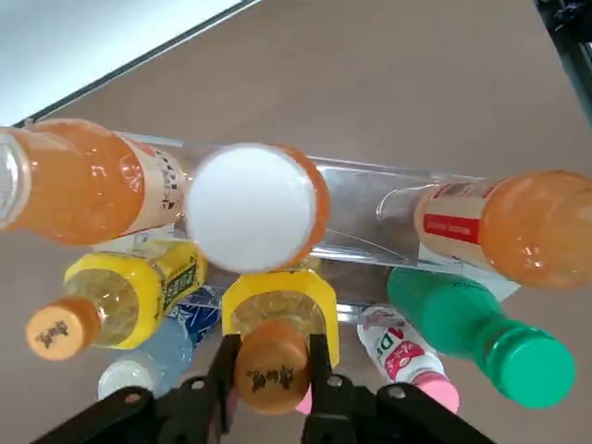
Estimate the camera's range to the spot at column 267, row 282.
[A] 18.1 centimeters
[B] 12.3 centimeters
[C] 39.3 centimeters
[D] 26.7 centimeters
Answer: A
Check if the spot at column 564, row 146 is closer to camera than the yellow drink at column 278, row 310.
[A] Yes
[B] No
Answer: B
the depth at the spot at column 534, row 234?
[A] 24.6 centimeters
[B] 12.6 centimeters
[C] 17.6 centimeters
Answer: C
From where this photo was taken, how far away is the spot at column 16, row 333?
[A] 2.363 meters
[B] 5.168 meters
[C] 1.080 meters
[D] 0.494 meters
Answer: D
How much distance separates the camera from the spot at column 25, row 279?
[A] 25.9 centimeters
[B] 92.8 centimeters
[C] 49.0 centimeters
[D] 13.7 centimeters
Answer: C
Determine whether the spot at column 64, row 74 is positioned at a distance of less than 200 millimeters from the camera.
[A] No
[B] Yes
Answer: A
